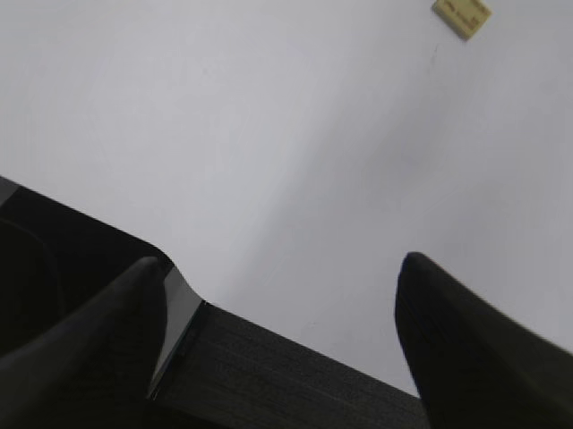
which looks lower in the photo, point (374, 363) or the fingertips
point (374, 363)
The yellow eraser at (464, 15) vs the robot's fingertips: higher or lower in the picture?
higher
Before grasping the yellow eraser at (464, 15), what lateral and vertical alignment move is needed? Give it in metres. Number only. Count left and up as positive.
[-0.119, 0.063]
